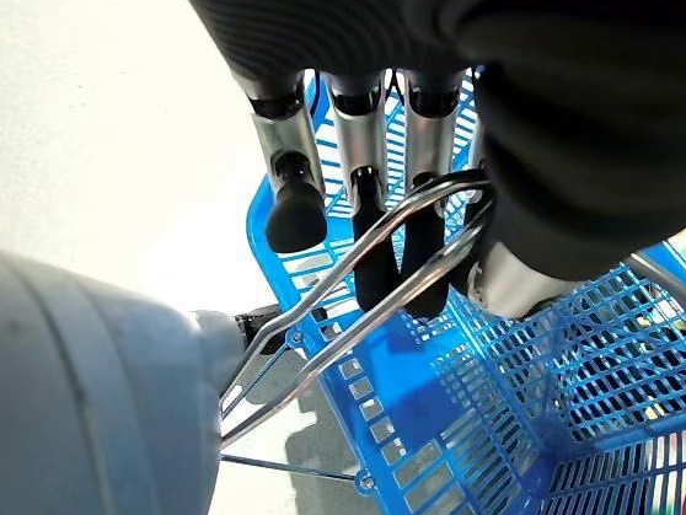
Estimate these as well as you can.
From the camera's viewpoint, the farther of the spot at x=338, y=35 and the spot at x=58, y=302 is the spot at x=58, y=302.
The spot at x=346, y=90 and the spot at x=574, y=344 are 15.2 inches apart.
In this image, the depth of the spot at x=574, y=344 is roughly 15.1 inches.
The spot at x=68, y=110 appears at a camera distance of 31.3 inches.
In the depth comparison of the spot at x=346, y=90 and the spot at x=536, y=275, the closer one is the spot at x=536, y=275.
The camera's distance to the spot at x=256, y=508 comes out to 24.0 inches.
